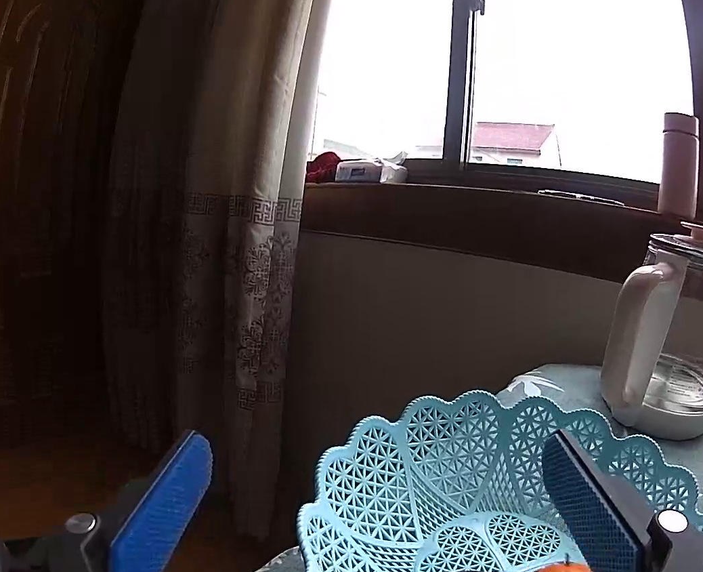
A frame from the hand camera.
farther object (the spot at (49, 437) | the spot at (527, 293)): the spot at (49, 437)
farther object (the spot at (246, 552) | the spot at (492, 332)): the spot at (246, 552)
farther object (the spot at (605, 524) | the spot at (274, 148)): the spot at (274, 148)
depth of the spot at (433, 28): 84.3 centimeters
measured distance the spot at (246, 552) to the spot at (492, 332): 87.0 centimeters
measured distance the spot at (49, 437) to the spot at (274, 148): 146.2 centimeters
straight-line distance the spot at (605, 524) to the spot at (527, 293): 61.2 centimeters
